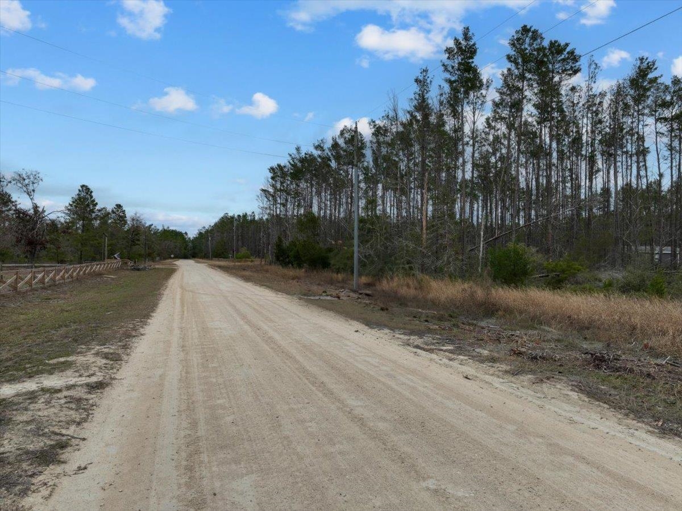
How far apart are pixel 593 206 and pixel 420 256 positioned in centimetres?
1203

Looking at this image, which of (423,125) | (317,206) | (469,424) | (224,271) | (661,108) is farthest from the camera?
(317,206)

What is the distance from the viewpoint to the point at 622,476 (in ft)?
10.9

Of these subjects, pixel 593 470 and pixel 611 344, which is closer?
pixel 593 470

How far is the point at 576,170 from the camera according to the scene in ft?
136

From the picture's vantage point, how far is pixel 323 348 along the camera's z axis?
793cm

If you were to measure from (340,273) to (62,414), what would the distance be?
26780 millimetres

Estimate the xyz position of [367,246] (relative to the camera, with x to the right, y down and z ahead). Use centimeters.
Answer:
(179, -60, 2794)

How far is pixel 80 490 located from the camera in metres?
3.05

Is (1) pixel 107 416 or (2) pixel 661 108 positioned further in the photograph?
(2) pixel 661 108

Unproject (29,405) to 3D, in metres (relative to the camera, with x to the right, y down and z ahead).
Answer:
(-3.50, 1.68, 4.72)

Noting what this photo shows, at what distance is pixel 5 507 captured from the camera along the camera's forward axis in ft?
9.21

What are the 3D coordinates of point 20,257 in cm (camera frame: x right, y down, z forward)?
(-2910, 21, 3819)

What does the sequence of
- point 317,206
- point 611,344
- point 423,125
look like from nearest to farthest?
point 611,344, point 423,125, point 317,206

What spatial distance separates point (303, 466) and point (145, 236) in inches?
2813

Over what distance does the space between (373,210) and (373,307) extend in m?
16.2

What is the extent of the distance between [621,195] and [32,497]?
48.2 m

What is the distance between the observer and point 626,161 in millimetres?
38188

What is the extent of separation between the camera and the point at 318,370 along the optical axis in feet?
20.7

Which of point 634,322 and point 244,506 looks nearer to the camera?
point 244,506

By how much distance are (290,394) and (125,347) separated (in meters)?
4.31

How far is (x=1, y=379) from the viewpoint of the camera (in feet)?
18.9

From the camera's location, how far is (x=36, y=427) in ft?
13.5
